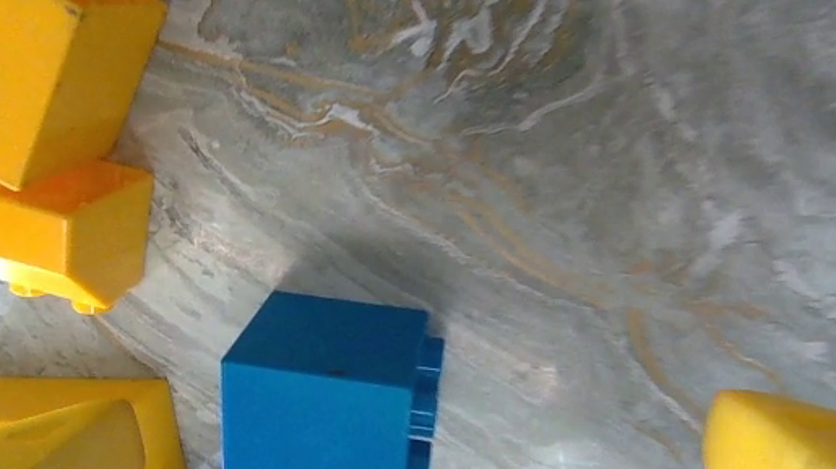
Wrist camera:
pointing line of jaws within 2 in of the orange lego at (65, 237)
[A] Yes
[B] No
B
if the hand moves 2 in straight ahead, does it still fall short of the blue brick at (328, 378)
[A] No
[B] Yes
A
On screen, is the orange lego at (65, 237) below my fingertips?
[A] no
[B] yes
A
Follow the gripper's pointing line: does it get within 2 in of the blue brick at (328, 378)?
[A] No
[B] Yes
B
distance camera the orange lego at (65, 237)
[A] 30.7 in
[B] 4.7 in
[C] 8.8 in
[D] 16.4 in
B
